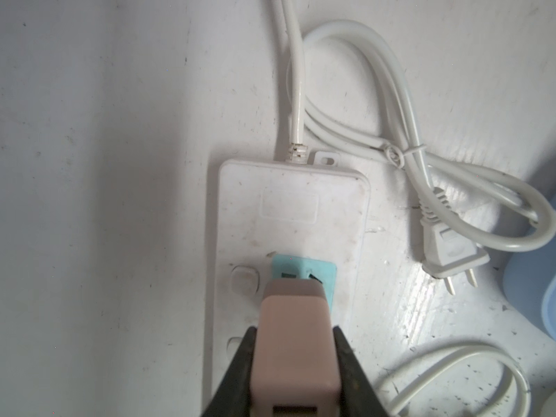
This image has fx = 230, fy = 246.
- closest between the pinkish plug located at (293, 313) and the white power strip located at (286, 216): pinkish plug
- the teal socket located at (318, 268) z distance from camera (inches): 5
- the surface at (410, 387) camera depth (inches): 6
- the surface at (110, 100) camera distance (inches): 6
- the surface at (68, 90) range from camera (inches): 6
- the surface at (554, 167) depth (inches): 5
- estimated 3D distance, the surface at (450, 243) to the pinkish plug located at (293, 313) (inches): 4
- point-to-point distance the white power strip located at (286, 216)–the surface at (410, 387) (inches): 5
